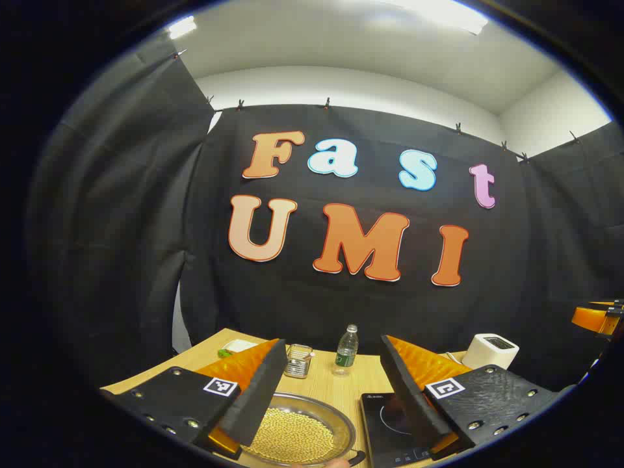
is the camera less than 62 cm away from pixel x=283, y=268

No

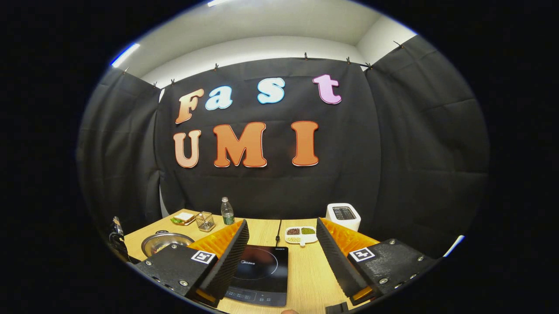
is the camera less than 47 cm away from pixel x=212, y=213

No

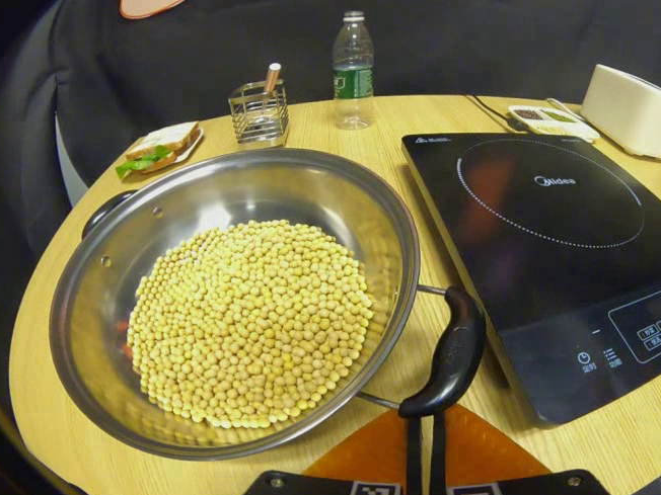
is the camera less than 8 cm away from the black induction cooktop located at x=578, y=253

No

